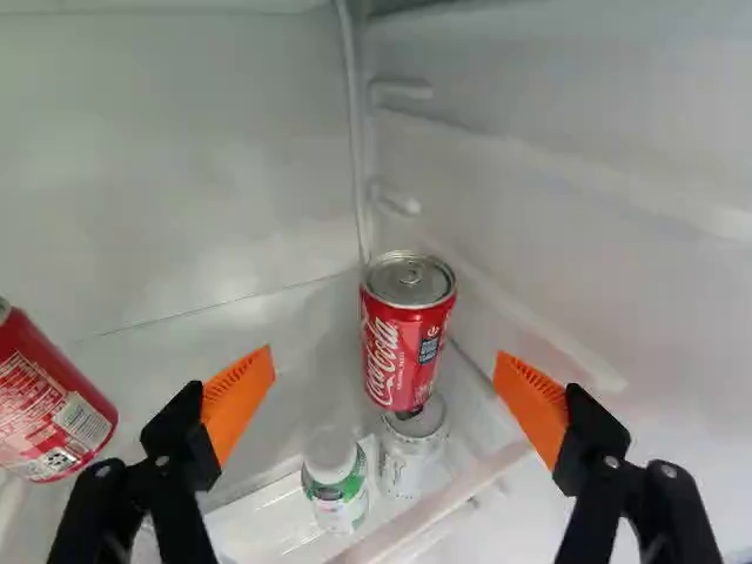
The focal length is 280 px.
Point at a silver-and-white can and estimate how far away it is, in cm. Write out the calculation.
Location: (414, 435)
Endpoints: (378, 445), (444, 445)
Apparent size = 444 - 378 = 66 px
Real size ≈ 5.3 cm
Distance = focal length · real size / apparent size = 280 · 5.3 / 66 = 22.5 cm
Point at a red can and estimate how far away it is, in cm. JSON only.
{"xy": [408, 288], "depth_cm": 15.3}
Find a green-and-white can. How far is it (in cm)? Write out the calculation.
Location: (335, 467)
Endpoints: (301, 482), (366, 478)
Apparent size = √((366 - 301)² + (482 - 478)²) = 65 px
Real size ≈ 5.1 cm
Distance = focal length · real size / apparent size = 280 · 5.1 / 65 = 22.0 cm
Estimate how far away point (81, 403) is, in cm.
15.7
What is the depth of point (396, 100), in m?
0.23
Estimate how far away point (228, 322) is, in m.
0.31
